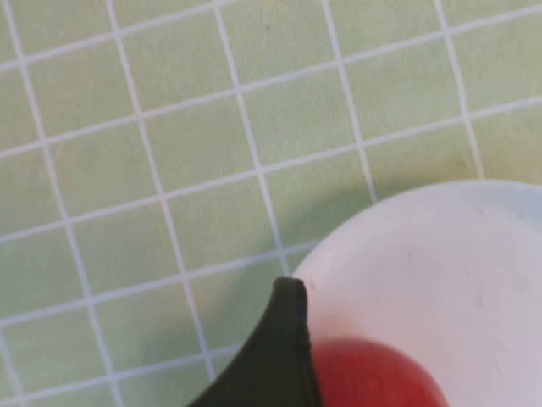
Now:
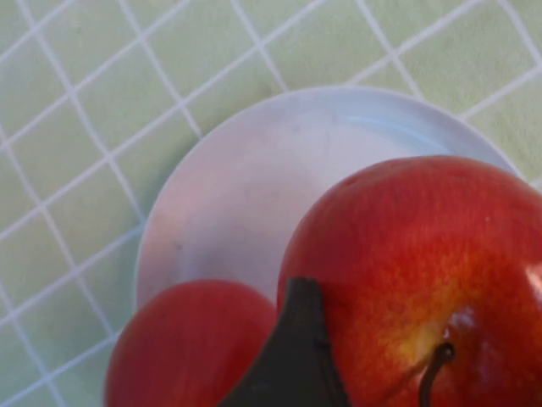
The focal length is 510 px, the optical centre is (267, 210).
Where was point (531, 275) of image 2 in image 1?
out of view
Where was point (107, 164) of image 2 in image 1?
[255, 178]
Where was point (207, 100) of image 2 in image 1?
[390, 151]
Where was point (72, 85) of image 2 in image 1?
[240, 82]
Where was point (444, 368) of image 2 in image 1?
out of view
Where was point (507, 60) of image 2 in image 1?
out of view
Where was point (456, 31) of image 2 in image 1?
out of view
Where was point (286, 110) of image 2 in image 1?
[483, 195]
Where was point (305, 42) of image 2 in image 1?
[514, 132]
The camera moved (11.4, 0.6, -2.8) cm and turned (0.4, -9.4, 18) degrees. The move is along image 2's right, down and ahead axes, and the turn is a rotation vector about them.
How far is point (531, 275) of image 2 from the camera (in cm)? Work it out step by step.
Match in image 1: out of view, so can't triangulate
Depth by eye ≈ 10.9 cm
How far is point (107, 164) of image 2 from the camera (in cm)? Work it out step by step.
Match in image 1: (255, 178)
Lens distortion: small
Without the rotation = (255, 178) rotated by (-0.4, 9.4, -18) degrees = (329, 173)
Disparity in x = 329 - 107 = 222 px
Pixels from centre = 329 - 267 = 62 px
Depth = (focal length · move right - pixels from centre · move ahead) / disparity = (510 · 11.4 - 62 · (-2.8)) / 222 = (5814 - (-173.6)) / 222 = 5987.6 / 222 = 27.0 cm
